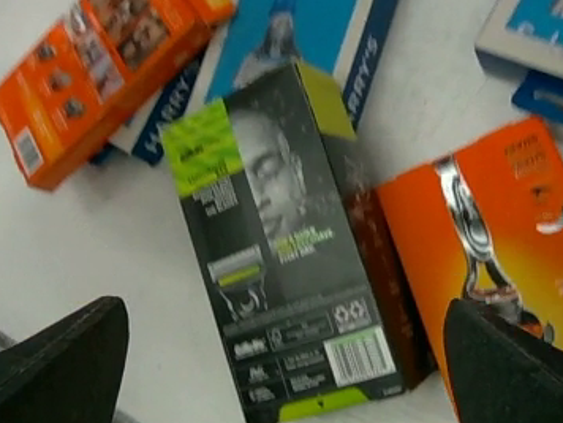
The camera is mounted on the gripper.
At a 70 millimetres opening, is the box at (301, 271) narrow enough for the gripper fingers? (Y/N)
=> N
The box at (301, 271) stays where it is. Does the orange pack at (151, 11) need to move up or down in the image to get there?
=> down
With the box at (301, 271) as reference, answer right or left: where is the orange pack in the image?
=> left
